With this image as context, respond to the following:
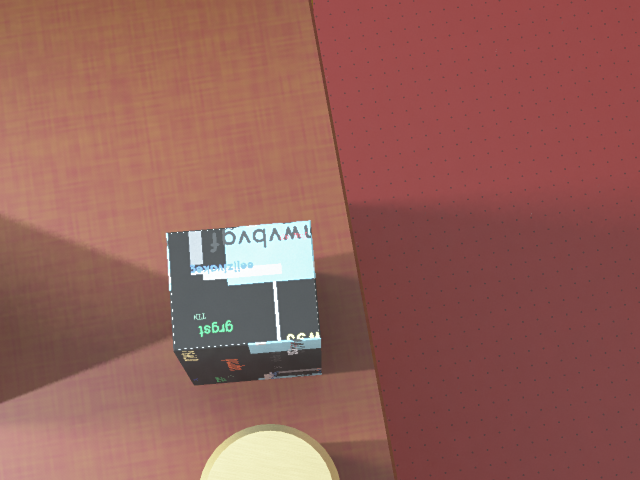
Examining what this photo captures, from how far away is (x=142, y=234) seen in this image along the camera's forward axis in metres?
0.892

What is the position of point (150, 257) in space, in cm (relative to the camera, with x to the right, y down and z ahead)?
(-10.3, 1.1, 88.8)

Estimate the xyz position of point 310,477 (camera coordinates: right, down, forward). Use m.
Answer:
(-0.005, 0.122, 0.746)

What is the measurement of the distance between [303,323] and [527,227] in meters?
0.979

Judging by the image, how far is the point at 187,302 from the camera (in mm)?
757

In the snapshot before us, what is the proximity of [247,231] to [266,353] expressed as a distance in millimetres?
68

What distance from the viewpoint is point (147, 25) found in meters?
0.925

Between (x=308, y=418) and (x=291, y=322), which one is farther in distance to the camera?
(x=308, y=418)

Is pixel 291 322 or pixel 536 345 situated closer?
pixel 291 322

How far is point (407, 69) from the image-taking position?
68.77 inches

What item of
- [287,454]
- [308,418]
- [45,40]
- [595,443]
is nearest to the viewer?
[287,454]

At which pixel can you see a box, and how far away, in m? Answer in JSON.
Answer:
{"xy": [244, 302], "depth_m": 0.757}

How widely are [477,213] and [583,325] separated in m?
0.178

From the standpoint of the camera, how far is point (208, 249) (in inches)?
30.06

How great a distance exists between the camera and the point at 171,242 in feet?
2.509

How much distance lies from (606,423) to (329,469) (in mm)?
954

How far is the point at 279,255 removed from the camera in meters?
0.763

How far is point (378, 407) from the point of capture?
865 millimetres
